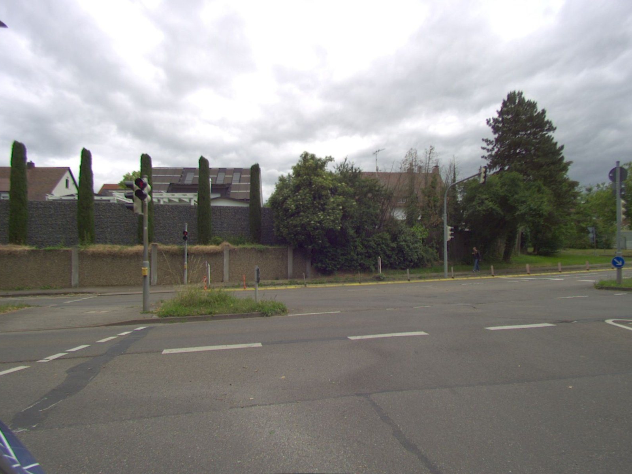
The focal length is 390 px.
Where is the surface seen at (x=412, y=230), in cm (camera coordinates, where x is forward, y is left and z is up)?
(2996, -733, 48)

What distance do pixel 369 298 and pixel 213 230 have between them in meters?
16.4

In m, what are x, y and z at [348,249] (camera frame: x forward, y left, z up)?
(26.02, -2.11, -0.80)

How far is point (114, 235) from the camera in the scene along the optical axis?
985 inches

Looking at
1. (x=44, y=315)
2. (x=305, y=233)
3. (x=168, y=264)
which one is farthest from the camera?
(x=305, y=233)

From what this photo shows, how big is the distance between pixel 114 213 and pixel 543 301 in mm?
24057

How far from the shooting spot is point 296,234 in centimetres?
2479

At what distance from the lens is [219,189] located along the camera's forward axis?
48.4 meters

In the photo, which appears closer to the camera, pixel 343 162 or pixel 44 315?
pixel 44 315

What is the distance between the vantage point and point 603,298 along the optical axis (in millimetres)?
11980

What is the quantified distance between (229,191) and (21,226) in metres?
28.8

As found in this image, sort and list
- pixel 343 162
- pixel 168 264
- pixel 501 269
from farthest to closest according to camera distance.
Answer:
1. pixel 501 269
2. pixel 343 162
3. pixel 168 264

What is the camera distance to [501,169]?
1398 inches

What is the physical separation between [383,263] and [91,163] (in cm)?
1988

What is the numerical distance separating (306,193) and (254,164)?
4.69m

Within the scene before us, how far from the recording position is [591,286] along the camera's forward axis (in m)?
15.6

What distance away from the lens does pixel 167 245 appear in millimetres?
25901

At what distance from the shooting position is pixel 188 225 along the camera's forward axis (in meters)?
26.3

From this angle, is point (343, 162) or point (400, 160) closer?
point (343, 162)

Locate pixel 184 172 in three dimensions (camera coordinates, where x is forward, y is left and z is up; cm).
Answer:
(5315, 1783, 844)

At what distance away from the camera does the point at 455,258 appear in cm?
3366

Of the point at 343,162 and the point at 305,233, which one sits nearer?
the point at 305,233

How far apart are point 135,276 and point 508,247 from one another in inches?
1221
